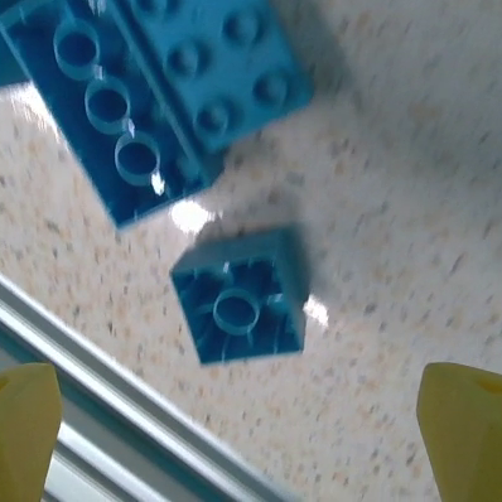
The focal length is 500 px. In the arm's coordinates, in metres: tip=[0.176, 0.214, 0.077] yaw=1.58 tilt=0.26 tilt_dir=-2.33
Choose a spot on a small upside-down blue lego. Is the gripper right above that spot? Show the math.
Small upside-down blue lego: at (241, 298)
Going straight down, the gripper lands at: (270, 276)
Offset right in the image ≈ -0.008 m
Offset up in the image ≈ -0.007 m
Image right, in the arm's axes = (cos(yaw), sin(yaw)) = (cos(1.58), sin(1.58)) = (-0.009, 1.000)
Image up, in the arm's axes = (-sin(yaw), cos(yaw)) = (-1.000, -0.009)
Move = offset right × image right + offset up × image up = -0.008 × (-0.009, 1.000) + (-0.007) × (-1.000, -0.009) = (0.007, -0.008) m
New position = tip + move = (0.176, 0.214) + (0.007, -0.008) = (0.183, 0.206) m
Length of the move = √(0.007² + (-0.008)²) = 0.011 m
Lined up (within 0.02 m)? 0.011 < 0.02, so yes
